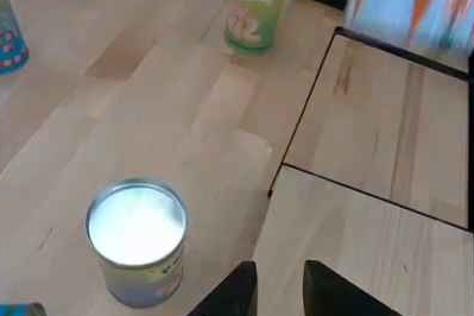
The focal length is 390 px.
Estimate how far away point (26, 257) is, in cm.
33.1
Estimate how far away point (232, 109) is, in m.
0.458
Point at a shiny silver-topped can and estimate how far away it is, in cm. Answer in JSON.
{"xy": [137, 216], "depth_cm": 26.2}
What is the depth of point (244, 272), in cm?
9.7
